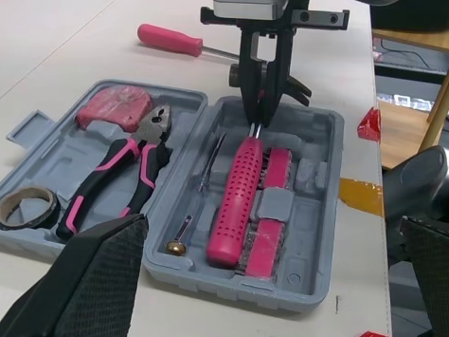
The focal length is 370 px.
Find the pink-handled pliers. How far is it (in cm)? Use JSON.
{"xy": [116, 170], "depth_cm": 29.2}
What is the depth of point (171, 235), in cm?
26.5
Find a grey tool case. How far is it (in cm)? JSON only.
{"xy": [250, 287], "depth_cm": 23.1}
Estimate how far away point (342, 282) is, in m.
0.249
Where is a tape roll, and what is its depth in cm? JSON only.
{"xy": [28, 208], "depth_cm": 27.8}
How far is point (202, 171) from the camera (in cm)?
30.4
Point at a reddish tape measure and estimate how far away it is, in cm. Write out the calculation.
Pixel: (116, 109)
Edge pixels: (86, 104), (149, 111)
Size in the image = √((149 - 86)² + (111 - 104)²) = 63 px
Physical size ≈ 6.2 cm
Distance from the camera = focal length × physical size / size in the image = 370 × 6.2 / 63 = 36.4 cm
